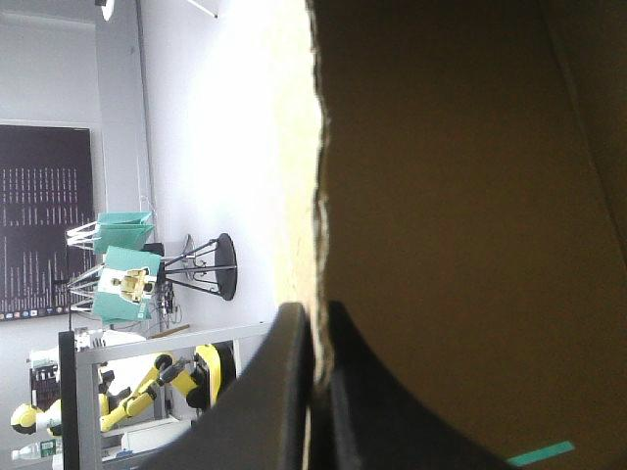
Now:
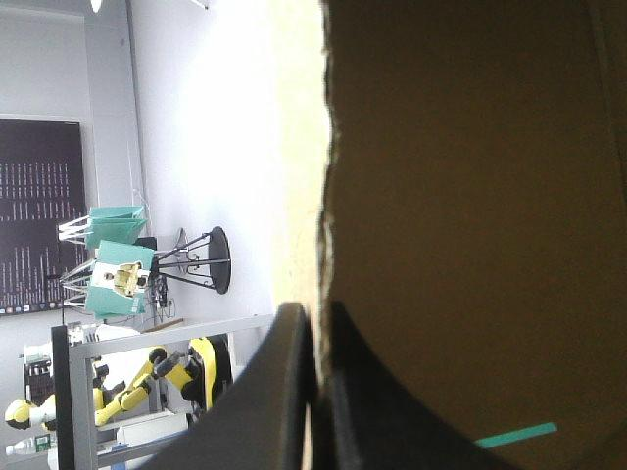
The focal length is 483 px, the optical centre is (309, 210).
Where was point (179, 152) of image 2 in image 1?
[187, 158]
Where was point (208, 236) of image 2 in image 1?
[215, 242]
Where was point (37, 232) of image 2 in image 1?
[46, 237]
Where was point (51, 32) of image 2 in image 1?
[62, 40]
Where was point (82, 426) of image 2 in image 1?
[88, 432]
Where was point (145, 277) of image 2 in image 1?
[152, 283]
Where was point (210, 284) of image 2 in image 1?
[216, 290]
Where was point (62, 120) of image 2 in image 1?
[71, 127]
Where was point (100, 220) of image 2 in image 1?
[108, 226]
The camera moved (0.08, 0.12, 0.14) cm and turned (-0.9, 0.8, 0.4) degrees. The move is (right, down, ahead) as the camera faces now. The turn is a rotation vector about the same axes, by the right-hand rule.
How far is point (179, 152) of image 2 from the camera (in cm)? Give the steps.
Same point in image 1: (187, 158)
Lens distortion: small
Without the rotation = (187, 158) rotated by (0.9, -0.8, -0.4) degrees = (179, 151)
Disparity in y = 151 − 152 = -1 px, too small to triangulate
Depth by eye ≈ 447.8 cm
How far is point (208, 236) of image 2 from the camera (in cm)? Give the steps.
Same point in image 1: (215, 242)
Lens distortion: small
Without the rotation = (215, 242) rotated by (0.9, -0.8, -0.4) degrees = (208, 235)
Disparity in y = 235 − 236 = -1 px, too small to triangulate
Depth by eye ≈ 395.8 cm
